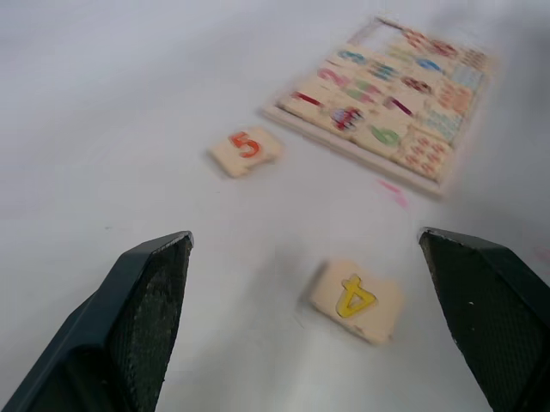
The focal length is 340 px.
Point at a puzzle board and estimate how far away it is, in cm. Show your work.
Location: (390, 99)
Edges: (322, 63), (467, 128)
Size in pixels = sqrt((467 - 322)**2 + (128 - 63)**2) = 159 px
Real size ~ 11.7 cm
Distance from the camera = focal length * real size / size in pixels = 340 * 11.7 / 159 = 25.0 cm
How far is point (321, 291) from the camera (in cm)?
15.3
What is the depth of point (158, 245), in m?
0.086
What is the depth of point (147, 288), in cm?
7.0
